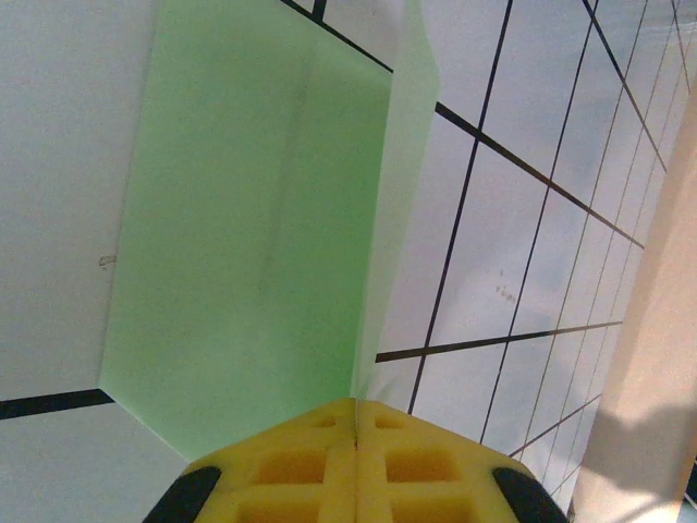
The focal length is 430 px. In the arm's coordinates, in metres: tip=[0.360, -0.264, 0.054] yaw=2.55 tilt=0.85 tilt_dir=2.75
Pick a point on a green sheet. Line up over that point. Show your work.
Green sheet: pixel (235, 313)
Where the gripper would land: (239, 354)
Offset right in the picture ≈ 0.000 m
Offset up in the picture ≈ 0.013 m
Picture right, in the arm's axes = (cos(yaw), sin(yaw)) = (cos(2.55), sin(2.55)) = (-0.830, 0.558)
Picture up, in the arm's axes = (-sin(yaw), cos(yaw)) = (-0.558, -0.830)
Move = offset right × picture right + offset up × picture up = 0.000 × (-0.830, 0.558) + 0.013 × (-0.558, -0.830) = (-0.007, -0.011) m
New position = tip + move = (0.360, -0.264) + (-0.007, -0.011) = (0.353, -0.275) m
Length of the move = √((-0.007)² + (-0.011)²) = 0.013 m
Already lined up (within 0.02 m)? 0.013 < 0.02, so yes
